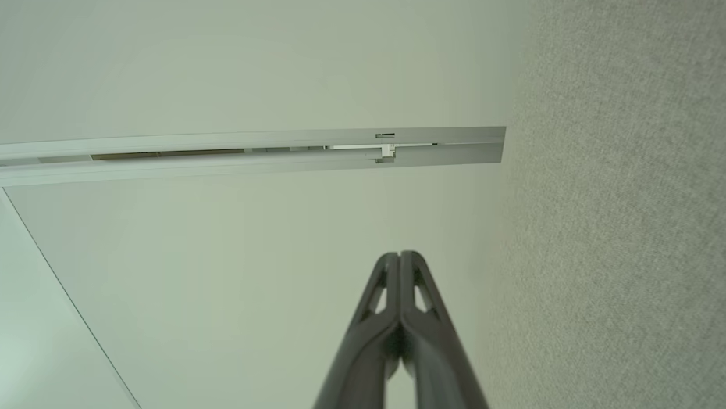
1. What's the range from the camera to point 708,129?
1) 14 cm
2) 20 cm
1) 14 cm
2. what is distance of point 474,158 to the camera
1) 142 cm
2) 75 cm
2) 75 cm
3. Can you tell how far point 550,227 is from the camera?
1) 7 cm
2) 53 cm
3) 27 cm
4) 14 cm
3) 27 cm
4. What's the camera depth reading for point 400,174?
1) 77 cm
2) 163 cm
1) 77 cm
5. What's the camera depth reading for point 364,223?
1) 56 cm
2) 83 cm
2) 83 cm
6. Find out if point 662,365 is farther than 30 cm from the camera
1) Yes
2) No
2) No
